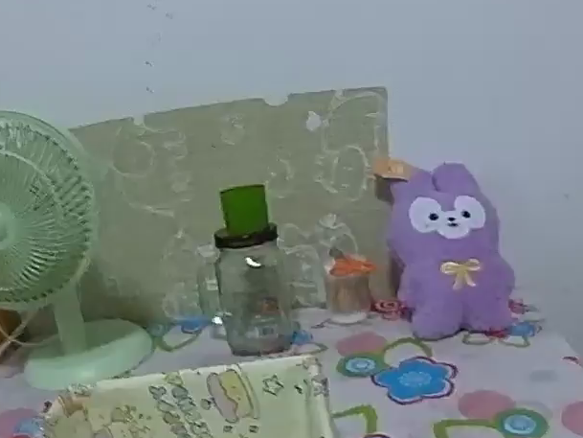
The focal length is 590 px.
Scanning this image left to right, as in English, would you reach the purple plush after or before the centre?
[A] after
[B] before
A
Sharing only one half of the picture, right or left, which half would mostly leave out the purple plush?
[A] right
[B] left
B
